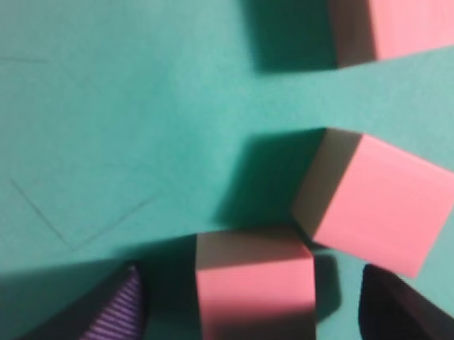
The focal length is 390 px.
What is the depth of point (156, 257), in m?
0.13
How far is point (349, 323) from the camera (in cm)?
13.8
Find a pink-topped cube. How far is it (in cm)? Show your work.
Position in the image: (372, 201)
Edge pixels: (307, 173), (439, 231)
Span in pixels = √((439 - 307)² + (231 - 173)²) = 144 px
Physical span ≈ 3.9 cm
Distance = focal length · physical span / span in pixels = 390 · 3.9 / 144 = 10.6 cm
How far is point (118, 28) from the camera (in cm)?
11.2
